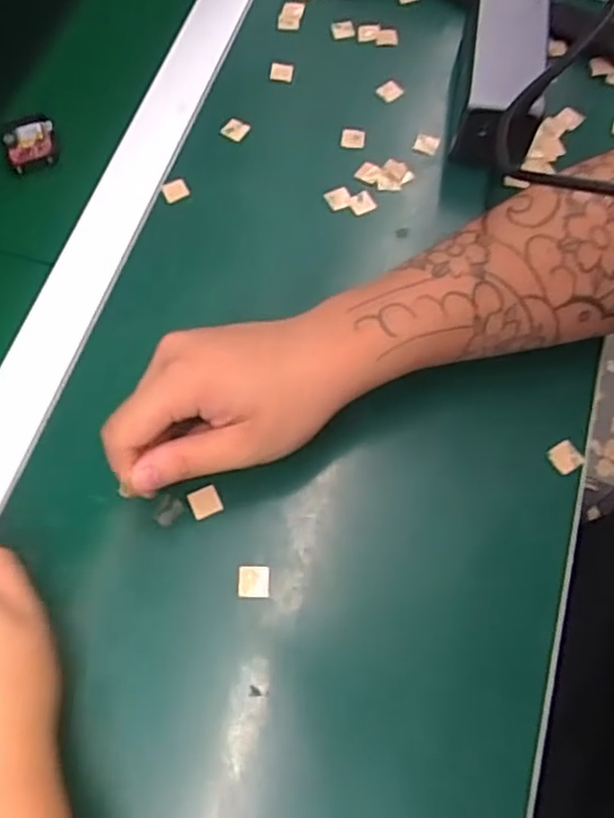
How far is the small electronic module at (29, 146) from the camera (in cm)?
50.5
